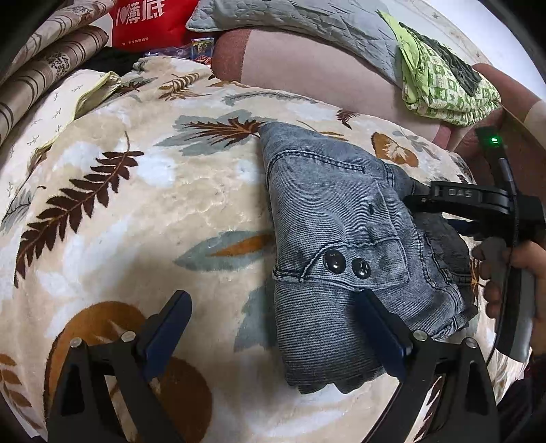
[request] Estimate, in the real 3D scene, the distance from the spot at pixel <290, 85> to the spot at pixel <397, 244>. Answer in inches.
[reply] My estimate is 19.0 inches.
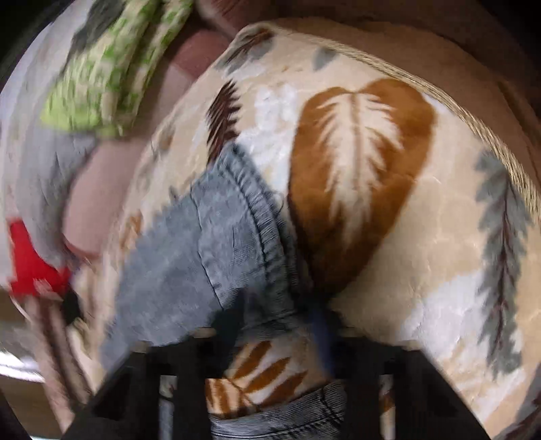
[request] Estimate, in the real 3D scene, the distance from the spot at pixel <233, 93> to the spot at pixel <197, 277>. Answer in inches.
[reply] My estimate is 8.1 inches.
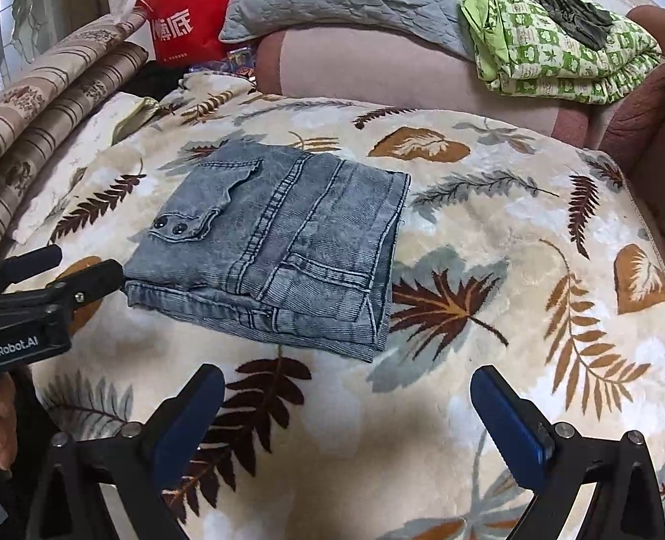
[request] Estimate, in the real 3D scene, the distance from the spot at pixel <390, 373> to the spot at pixel <171, 228>. Answer in inches.
[reply] My estimate is 8.4 inches.
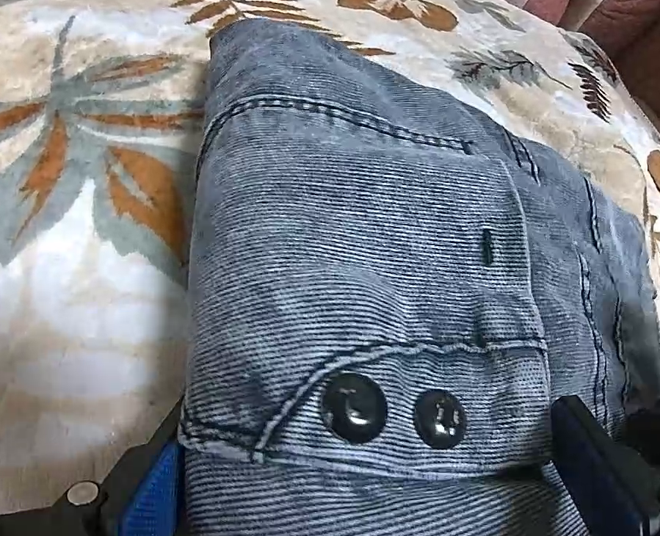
[request] Estimate, in the real 3D scene, the distance from the spot at pixel <488, 56> to the spot at pixel <85, 14>. Answer in inches.
[reply] My estimate is 12.9 inches.
